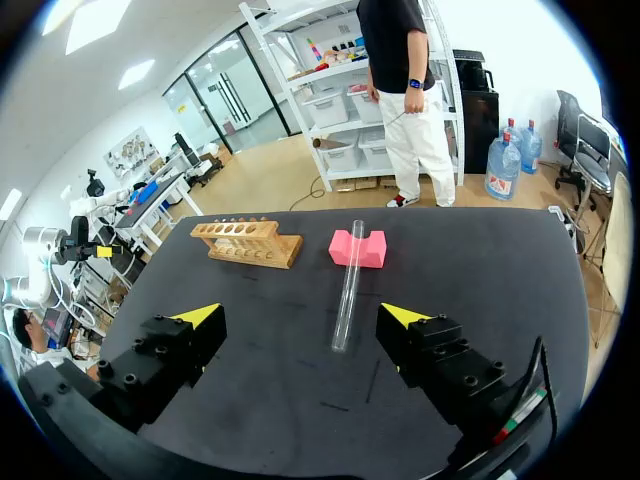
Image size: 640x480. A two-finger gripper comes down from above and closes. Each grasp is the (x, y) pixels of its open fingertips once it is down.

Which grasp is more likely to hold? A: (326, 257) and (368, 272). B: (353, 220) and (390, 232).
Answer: A

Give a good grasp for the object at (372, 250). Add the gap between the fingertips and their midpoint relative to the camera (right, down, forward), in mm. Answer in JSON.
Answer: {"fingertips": [[330, 257], [383, 270]], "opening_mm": 90, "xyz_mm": [74, 46, 315]}

